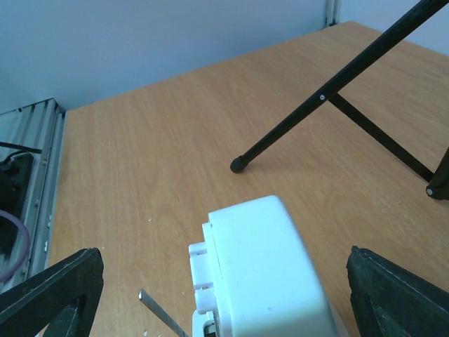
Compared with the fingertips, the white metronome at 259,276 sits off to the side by 1 centimetre to the right.
